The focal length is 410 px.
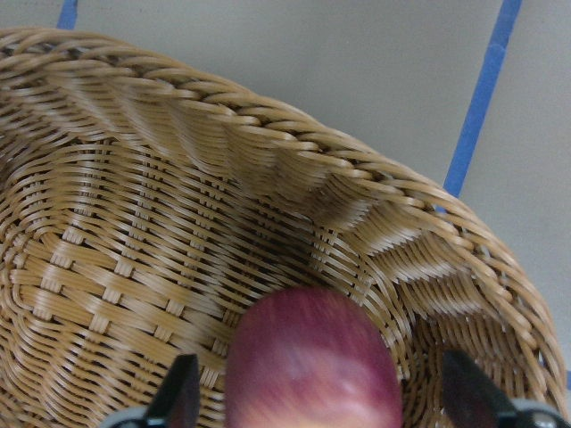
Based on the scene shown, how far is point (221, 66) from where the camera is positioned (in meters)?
0.234

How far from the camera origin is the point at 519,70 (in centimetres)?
22.8

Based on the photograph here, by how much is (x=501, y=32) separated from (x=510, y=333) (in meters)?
0.163

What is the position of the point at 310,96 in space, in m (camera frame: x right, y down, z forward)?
(0.013, -0.066, 0.233)

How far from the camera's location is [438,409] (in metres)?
0.205

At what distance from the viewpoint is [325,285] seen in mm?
219

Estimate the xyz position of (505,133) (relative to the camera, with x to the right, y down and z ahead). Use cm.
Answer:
(12.1, -4.5, 23.0)

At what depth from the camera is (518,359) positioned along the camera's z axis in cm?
16.4

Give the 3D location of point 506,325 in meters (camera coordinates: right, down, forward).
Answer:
(0.087, 0.045, 0.165)

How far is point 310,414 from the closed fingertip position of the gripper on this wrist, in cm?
2.1

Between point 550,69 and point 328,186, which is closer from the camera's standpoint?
point 328,186

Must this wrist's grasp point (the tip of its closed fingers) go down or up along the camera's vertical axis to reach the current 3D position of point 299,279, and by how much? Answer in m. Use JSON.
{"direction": "up", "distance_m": 0.023}

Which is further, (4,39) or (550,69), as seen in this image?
(550,69)

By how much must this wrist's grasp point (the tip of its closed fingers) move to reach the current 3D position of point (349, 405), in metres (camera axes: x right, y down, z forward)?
(0.013, 0.018, 0.003)

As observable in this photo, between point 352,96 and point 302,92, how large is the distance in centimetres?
2.8

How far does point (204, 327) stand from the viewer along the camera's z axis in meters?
0.223

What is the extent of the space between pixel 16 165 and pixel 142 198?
2.77 inches

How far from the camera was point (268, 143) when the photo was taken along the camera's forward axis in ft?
0.538

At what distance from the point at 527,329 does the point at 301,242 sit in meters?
0.108

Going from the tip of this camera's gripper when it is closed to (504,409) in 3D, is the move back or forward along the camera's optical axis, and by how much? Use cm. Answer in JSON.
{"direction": "back", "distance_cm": 5.0}

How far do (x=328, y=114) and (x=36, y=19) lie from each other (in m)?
0.177

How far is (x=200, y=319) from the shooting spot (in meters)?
0.223

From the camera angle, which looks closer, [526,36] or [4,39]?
[4,39]

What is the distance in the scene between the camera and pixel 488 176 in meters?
0.231

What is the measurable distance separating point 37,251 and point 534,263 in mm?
275
